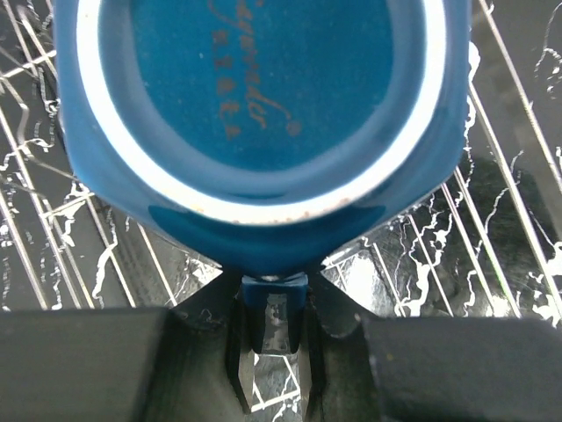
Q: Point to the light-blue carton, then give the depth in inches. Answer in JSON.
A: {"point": null, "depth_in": null}
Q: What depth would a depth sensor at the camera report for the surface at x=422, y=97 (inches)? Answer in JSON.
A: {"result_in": 2.9}
